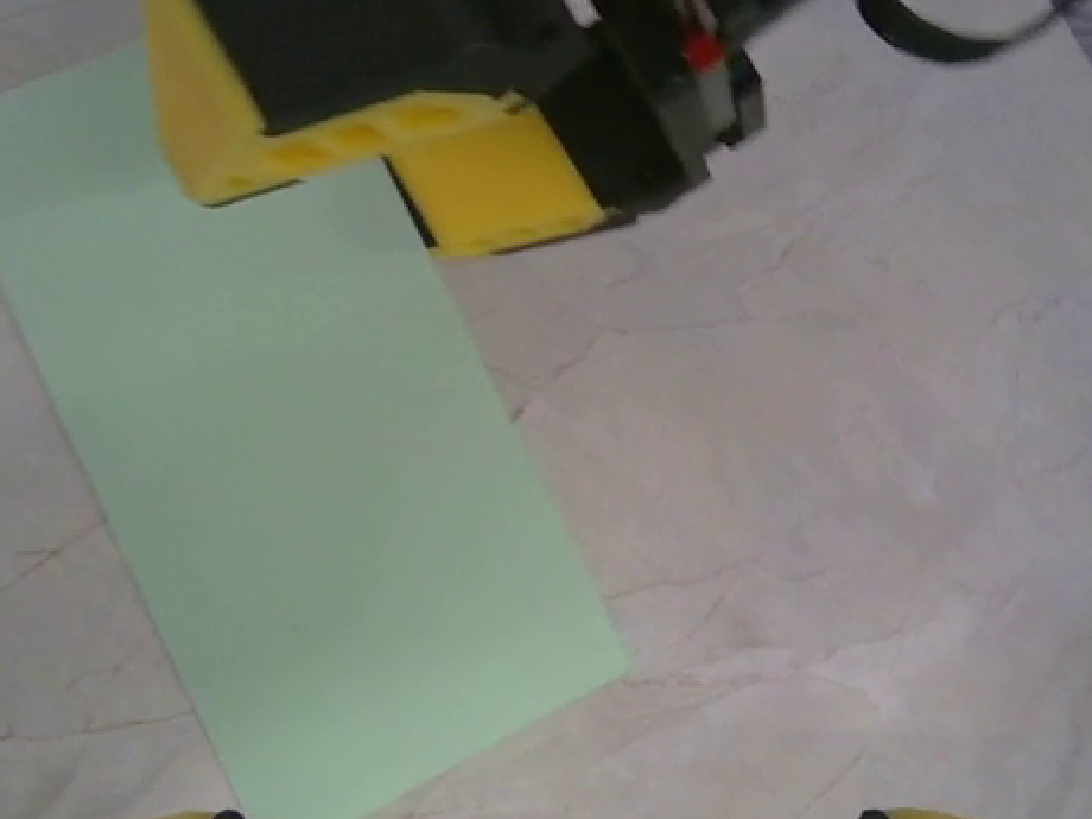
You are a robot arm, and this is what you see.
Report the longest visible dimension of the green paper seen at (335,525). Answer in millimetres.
approximately 206 millimetres
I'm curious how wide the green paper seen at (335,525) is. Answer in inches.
approximately 4.3 inches
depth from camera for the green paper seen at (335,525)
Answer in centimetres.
approximately 23.6 centimetres
